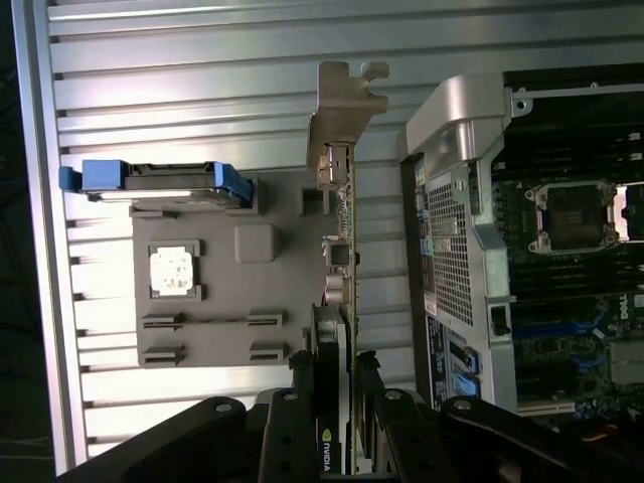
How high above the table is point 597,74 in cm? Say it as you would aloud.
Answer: sixteen centimetres
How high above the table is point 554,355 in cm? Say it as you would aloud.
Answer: zero centimetres
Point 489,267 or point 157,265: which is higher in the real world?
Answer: point 489,267
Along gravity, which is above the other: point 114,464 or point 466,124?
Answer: point 114,464
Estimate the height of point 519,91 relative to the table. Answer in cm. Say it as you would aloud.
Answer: sixteen centimetres
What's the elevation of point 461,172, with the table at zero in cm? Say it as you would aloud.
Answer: fifteen centimetres
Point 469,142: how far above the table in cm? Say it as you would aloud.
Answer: sixteen centimetres
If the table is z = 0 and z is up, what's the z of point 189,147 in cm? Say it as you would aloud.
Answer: zero centimetres
